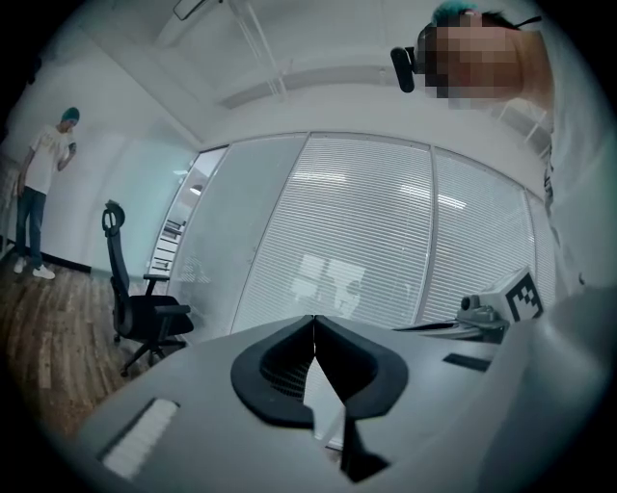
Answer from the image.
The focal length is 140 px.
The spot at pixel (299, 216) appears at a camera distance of 101.6 cm.
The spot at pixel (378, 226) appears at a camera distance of 84.9 cm.
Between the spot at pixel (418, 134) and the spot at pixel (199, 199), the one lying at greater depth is the spot at pixel (199, 199).
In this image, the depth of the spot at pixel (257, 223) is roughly 110.5 cm.
